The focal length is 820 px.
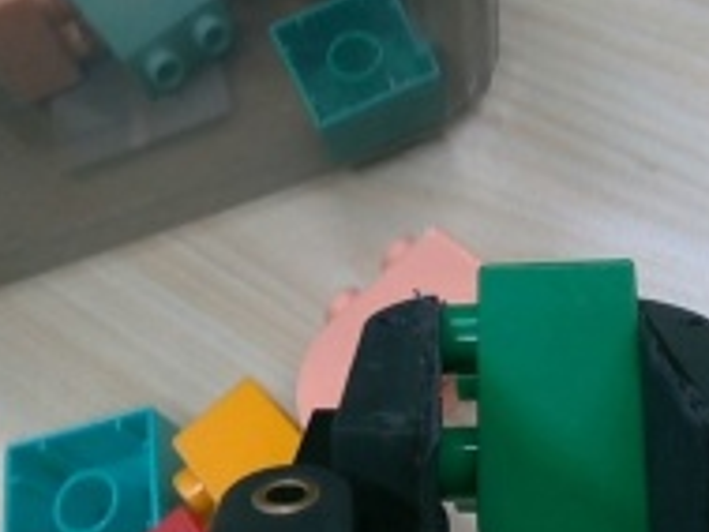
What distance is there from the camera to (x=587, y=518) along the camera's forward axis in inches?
3.37

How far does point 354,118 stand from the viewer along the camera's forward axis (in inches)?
7.76

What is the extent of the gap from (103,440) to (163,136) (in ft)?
0.218

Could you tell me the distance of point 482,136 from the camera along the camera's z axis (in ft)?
0.694

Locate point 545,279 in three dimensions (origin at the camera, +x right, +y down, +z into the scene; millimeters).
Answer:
(24, 2, 100)

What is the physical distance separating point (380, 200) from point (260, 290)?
0.037 metres

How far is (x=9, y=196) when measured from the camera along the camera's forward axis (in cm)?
19.2

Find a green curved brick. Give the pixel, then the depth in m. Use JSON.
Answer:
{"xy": [568, 462], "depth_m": 0.089}

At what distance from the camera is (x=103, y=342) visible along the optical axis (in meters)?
0.209

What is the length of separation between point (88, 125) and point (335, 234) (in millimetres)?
62

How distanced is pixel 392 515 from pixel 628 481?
0.029m

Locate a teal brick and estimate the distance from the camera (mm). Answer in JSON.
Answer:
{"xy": [84, 496], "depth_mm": 167}

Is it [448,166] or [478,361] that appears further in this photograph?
[448,166]

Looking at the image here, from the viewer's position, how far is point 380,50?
0.597 ft

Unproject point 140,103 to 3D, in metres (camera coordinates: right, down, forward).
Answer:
(-0.043, -0.033, 0.177)

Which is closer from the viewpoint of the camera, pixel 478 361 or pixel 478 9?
pixel 478 361

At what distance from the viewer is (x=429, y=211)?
204 mm

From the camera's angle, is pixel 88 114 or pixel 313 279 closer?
pixel 88 114

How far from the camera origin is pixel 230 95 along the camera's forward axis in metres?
0.182
